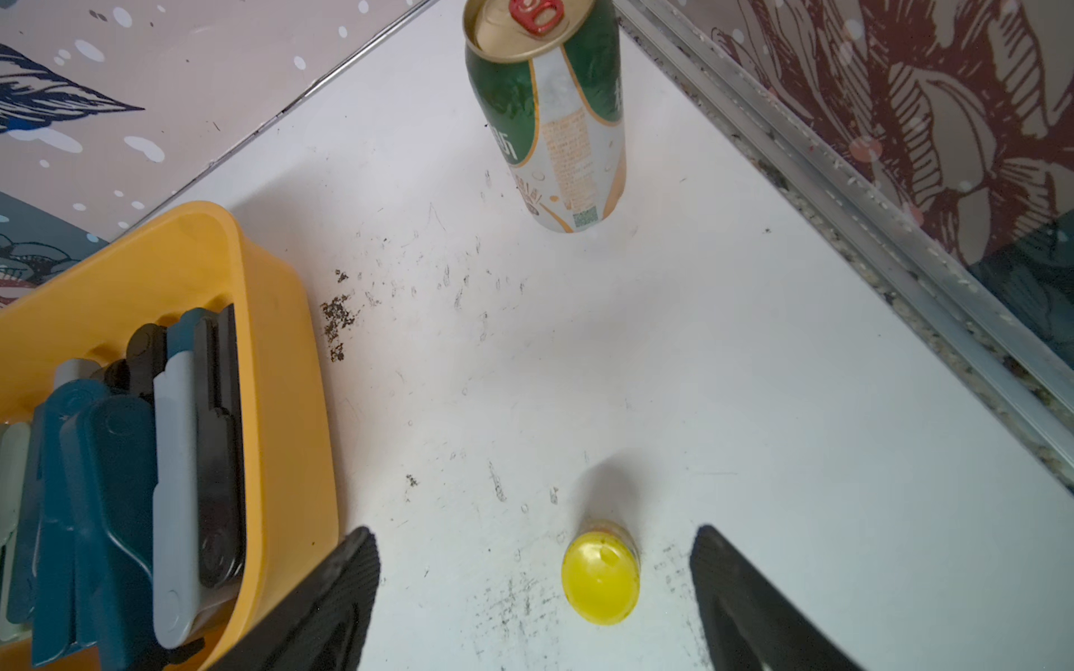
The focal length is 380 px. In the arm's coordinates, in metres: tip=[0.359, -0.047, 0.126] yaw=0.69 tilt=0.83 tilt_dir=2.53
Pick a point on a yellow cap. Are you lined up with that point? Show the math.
Yellow cap: at (599, 572)
Where the gripper would land if lowered straight down: (597, 507)
Offset right in the picture ~ 0.004 m
Offset up in the picture ~ -0.022 m
Picture right, in the arm's axes = (cos(yaw), sin(yaw)) = (cos(0.69), sin(0.69)) = (0.771, 0.637)
Picture up, in the arm's axes = (-sin(yaw), cos(yaw)) = (-0.637, 0.771)
Move = offset right * picture right + offset up * picture up = 0.004 * (0.771, 0.637) + (-0.022) * (-0.637, 0.771) = (0.017, -0.014) m
Target = tip + move = (0.359, -0.047) + (0.017, -0.014) = (0.376, -0.061) m
Length of the move = sqrt(0.017**2 + (-0.014)**2) = 0.022 m
Lined up (within 0.02 m)? 0.022 >= 0.02, so no
